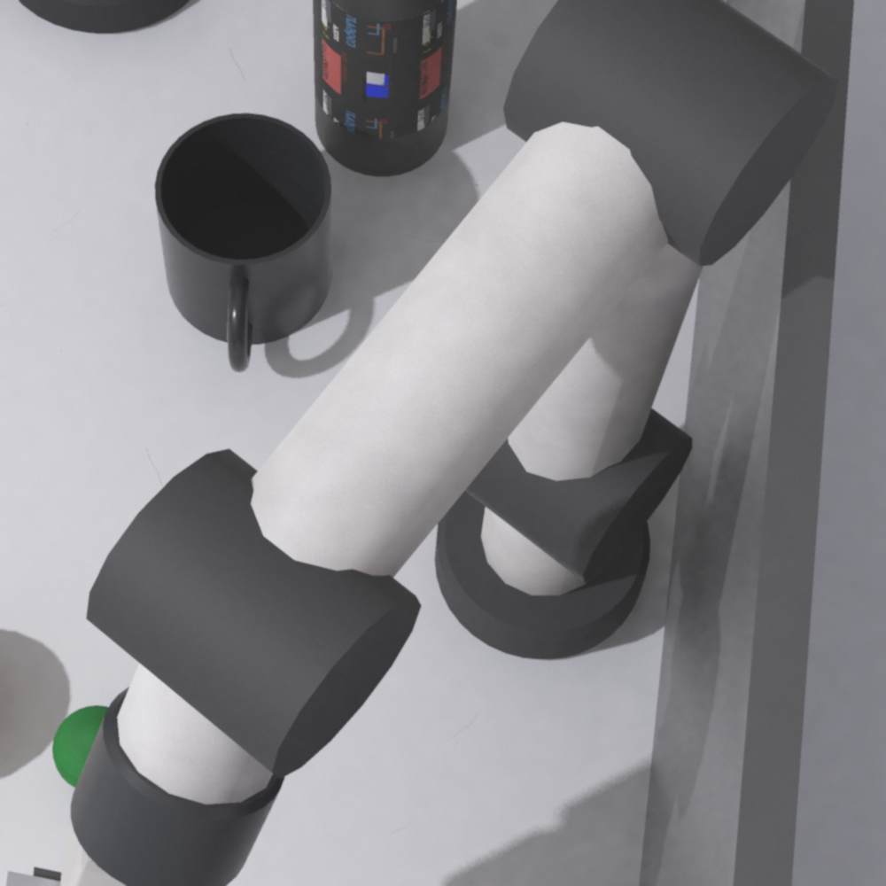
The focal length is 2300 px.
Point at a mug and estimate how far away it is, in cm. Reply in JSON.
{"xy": [245, 214], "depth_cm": 128.2}
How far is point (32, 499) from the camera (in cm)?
121.0
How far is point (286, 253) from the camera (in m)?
1.175
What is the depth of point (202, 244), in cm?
127.3
